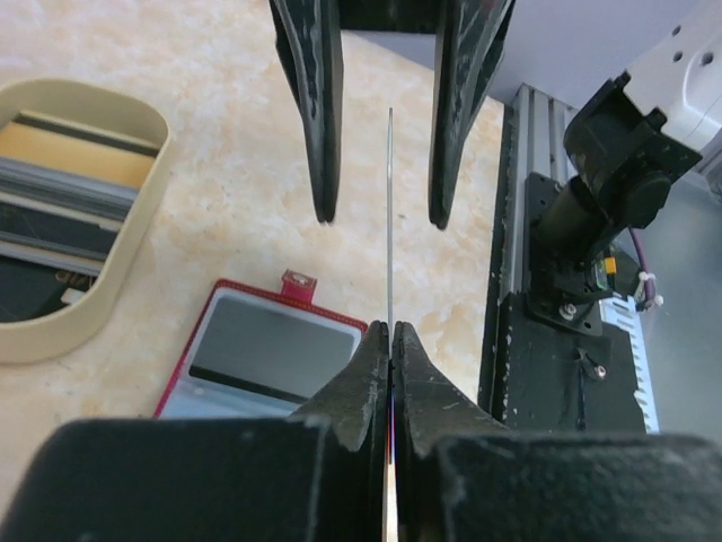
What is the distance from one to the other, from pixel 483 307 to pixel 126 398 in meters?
0.251

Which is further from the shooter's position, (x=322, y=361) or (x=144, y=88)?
(x=144, y=88)

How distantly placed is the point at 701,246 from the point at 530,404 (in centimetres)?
36.6

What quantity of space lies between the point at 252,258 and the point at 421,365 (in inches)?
10.08

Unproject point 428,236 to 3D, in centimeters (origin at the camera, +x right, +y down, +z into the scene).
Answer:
(5.7, -2.9, 41.0)

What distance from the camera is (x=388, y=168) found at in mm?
439

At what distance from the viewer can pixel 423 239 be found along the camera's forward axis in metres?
0.406

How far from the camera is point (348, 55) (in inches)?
22.02

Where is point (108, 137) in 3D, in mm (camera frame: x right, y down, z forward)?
(-168, -89, 335)

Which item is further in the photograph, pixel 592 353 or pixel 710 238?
pixel 710 238

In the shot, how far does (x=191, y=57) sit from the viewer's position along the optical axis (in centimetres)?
46.3

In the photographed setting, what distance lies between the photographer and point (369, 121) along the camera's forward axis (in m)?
0.490

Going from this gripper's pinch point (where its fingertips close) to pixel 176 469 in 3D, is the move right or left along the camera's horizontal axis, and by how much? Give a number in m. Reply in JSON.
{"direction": "left", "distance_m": 0.022}

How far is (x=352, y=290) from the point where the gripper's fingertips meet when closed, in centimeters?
20.2

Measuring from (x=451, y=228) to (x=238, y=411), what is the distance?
0.245 meters

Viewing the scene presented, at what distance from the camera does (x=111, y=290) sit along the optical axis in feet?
0.896

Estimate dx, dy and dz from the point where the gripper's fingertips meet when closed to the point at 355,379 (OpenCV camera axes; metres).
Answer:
(-0.010, 0.003, -0.048)

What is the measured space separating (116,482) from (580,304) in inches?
16.20

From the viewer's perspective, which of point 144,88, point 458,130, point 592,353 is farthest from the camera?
point 144,88

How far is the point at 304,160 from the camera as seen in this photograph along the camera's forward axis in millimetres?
421

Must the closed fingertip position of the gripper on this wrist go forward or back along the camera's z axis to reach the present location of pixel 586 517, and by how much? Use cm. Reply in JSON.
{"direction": "back", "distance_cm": 11.7}

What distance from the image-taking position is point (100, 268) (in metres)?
0.278

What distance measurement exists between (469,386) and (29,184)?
30.3cm

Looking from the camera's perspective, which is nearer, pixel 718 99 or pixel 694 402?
pixel 718 99

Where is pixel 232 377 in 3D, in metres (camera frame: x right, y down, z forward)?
(-0.070, 0.059, 0.274)

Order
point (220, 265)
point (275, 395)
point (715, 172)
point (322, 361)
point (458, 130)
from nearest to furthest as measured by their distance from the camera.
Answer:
1. point (458, 130)
2. point (275, 395)
3. point (322, 361)
4. point (220, 265)
5. point (715, 172)

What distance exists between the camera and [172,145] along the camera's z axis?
33.8cm
